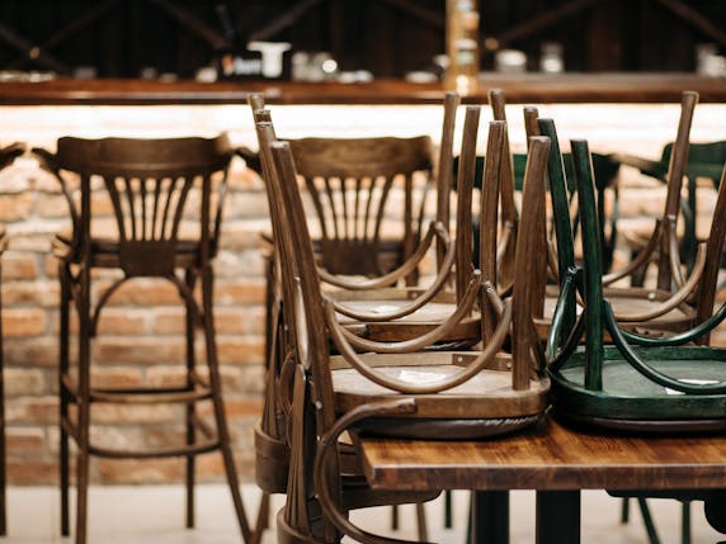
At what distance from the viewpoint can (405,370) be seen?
10.2 ft

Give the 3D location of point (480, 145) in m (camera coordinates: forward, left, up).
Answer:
(6.26, -0.35, 0.37)

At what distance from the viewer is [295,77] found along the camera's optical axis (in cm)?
876

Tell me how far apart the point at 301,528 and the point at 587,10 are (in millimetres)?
8272

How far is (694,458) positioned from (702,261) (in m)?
1.00

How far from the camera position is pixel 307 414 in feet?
9.21

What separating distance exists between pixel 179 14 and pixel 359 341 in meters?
7.68

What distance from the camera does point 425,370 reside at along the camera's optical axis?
10.2 ft

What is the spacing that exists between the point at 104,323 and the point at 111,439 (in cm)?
35

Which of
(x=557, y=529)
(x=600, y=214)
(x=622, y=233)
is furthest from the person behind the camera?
(x=622, y=233)

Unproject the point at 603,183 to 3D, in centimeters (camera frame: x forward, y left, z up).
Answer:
(512, -58, 21)

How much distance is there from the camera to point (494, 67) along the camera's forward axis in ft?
34.9

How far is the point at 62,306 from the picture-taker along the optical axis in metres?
5.39

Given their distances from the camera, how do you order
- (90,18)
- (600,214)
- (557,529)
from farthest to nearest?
(90,18)
(600,214)
(557,529)

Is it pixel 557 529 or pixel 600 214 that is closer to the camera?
pixel 557 529

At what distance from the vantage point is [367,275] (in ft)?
17.4

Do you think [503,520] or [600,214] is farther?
[600,214]

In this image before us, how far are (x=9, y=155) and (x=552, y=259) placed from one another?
1765 mm

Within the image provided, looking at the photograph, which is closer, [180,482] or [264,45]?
[180,482]

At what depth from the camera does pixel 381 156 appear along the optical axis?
5074 mm

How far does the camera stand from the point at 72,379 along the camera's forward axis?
5525 millimetres

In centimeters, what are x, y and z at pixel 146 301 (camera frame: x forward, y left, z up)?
(608, 62, -8)

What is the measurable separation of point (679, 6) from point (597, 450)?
834 cm
